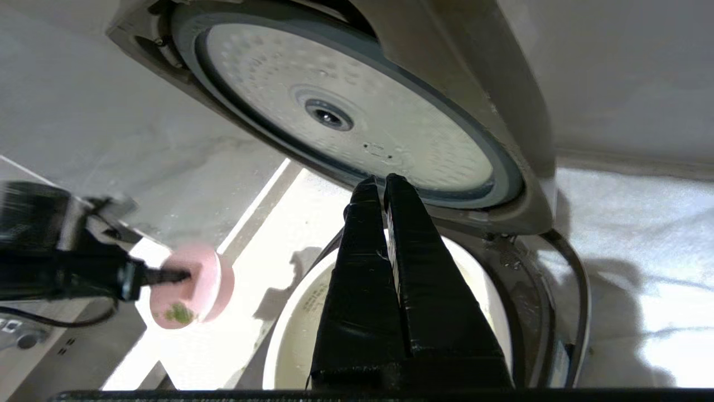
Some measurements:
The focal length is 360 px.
Of the spot at pixel (x=20, y=343) and the spot at pixel (x=630, y=95), the one farther from the camera is the spot at pixel (x=20, y=343).
The segment joining the spot at pixel (x=20, y=343) and the spot at pixel (x=206, y=48) has a length of 1264 millimeters.
From the spot at pixel (x=194, y=219) to the spot at pixel (x=630, y=95) it is 728 millimeters.
The depth at the spot at pixel (x=539, y=190) is 186 millimeters.
